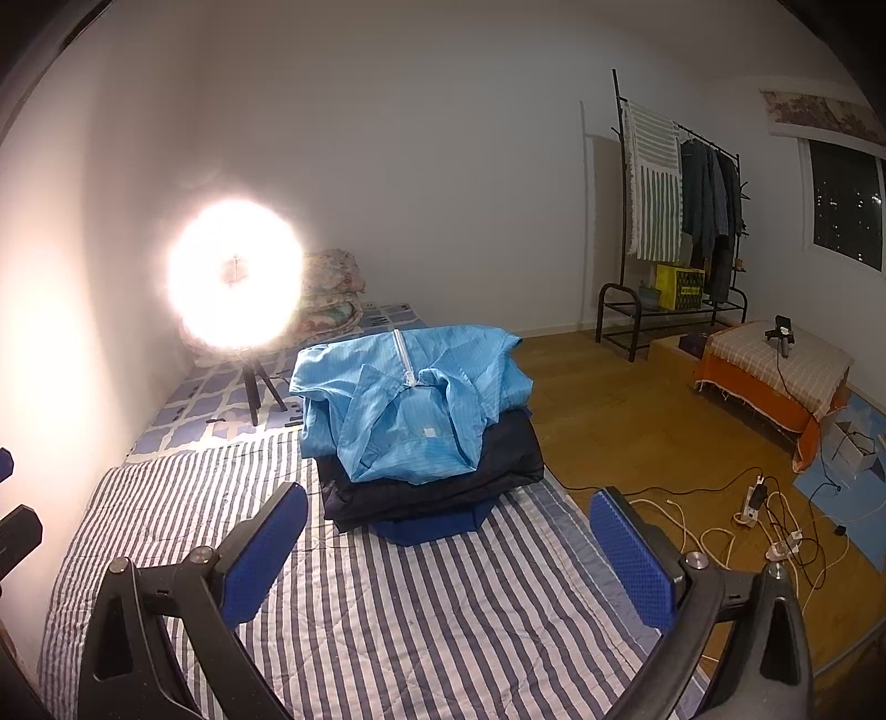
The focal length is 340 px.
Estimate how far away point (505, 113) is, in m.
1.53
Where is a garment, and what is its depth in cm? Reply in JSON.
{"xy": [404, 406], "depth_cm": 42.4}
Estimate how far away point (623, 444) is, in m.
1.08
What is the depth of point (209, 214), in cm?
58.6
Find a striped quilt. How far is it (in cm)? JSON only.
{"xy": [512, 618], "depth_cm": 31.5}
